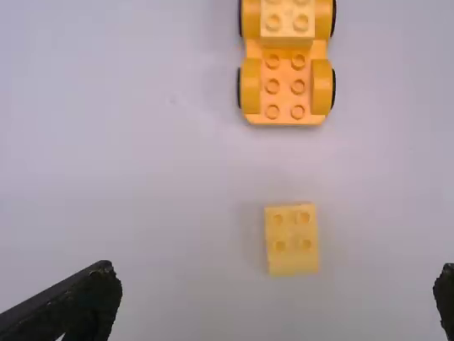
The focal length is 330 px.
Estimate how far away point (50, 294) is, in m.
0.07
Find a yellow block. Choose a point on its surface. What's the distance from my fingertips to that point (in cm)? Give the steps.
Where the fingertips would meet: at (276, 281), depth ≈ 9.5 cm
Yellow block: at (290, 224), depth ≈ 20.4 cm
Forward = object depth - fingertip depth = 20.4 - 9.5 = 10.9 cm
Right of the fingertips ≈ 0.9 cm
Down from the fingertips ≈ 0.4 cm
Total distance = √(forward² + right² + down²) = √(10.9² + 0.9² + 0.4²) = 10.9 cm
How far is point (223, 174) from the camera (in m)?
0.23
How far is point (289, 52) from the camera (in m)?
0.21
